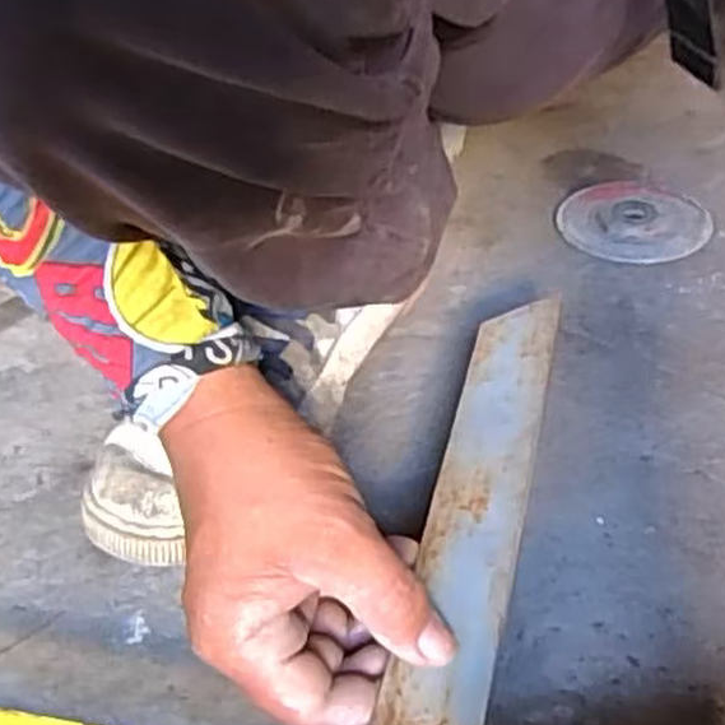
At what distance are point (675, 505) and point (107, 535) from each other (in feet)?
0.834

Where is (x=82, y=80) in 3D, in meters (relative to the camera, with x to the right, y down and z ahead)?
(-0.048, -0.047, 0.165)

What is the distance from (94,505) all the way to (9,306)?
23.1 cm

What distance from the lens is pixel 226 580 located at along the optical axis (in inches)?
11.88

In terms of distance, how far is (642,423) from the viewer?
471 millimetres

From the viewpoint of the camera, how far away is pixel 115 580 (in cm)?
40.8

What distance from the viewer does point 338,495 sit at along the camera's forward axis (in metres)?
0.310

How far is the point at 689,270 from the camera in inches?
22.82

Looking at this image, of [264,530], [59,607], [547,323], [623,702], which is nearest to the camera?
[264,530]

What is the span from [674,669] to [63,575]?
26.6 cm

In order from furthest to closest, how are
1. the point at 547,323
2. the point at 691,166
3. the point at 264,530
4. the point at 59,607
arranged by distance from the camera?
the point at 691,166, the point at 547,323, the point at 59,607, the point at 264,530

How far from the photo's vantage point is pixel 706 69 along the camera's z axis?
34.7cm

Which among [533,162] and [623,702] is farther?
[533,162]

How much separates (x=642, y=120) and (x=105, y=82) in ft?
2.116

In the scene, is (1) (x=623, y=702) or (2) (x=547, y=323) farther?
(2) (x=547, y=323)

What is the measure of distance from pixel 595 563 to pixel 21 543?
10.42 inches

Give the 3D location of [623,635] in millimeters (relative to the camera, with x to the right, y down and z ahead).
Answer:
(105, 111, 370)

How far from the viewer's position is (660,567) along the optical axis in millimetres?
396

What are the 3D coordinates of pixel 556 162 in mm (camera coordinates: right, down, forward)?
(138, -140, 701)

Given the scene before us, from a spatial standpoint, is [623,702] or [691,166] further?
[691,166]

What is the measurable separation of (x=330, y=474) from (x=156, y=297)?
0.086 meters

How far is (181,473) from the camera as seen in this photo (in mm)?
322

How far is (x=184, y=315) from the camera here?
0.326m
